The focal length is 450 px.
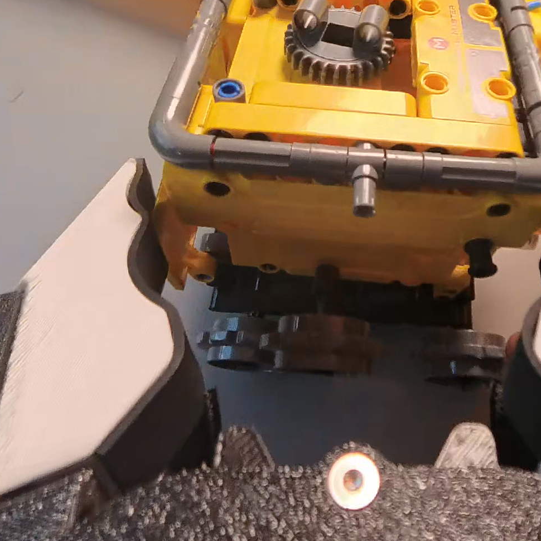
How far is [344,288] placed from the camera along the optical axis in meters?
0.146

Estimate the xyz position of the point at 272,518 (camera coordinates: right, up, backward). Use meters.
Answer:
(0.001, -0.026, -0.055)

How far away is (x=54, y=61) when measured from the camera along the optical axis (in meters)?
0.289

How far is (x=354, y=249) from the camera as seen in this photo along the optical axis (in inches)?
4.91

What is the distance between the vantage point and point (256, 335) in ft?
0.457

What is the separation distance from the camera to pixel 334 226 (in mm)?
114

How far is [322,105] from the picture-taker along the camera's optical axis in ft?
0.319

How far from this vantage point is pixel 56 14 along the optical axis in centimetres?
30.4

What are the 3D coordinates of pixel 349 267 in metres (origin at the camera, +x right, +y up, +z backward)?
(0.026, 0.002, -0.137)

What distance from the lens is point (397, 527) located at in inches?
2.04

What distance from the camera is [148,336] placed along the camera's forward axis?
82mm
